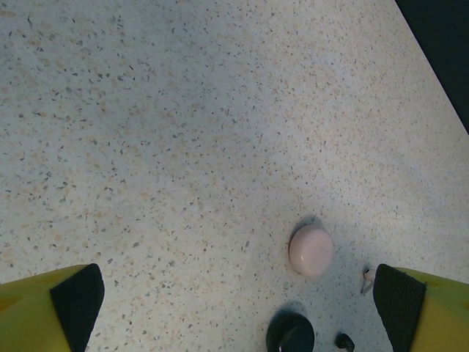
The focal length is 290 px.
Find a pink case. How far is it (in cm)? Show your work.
Pixel: (311, 250)
Edges: (311, 223), (311, 276)
Size in the image = 276 − 223 = 53 px
True size ≈ 5.0 cm
Depth = focal length × true size / size in the image = 290 × 5.0 / 53 = 27.4 cm
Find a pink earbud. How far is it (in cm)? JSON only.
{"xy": [367, 280], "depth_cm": 34.5}
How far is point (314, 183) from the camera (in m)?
0.30
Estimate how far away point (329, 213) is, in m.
0.31
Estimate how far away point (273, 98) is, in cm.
26.9
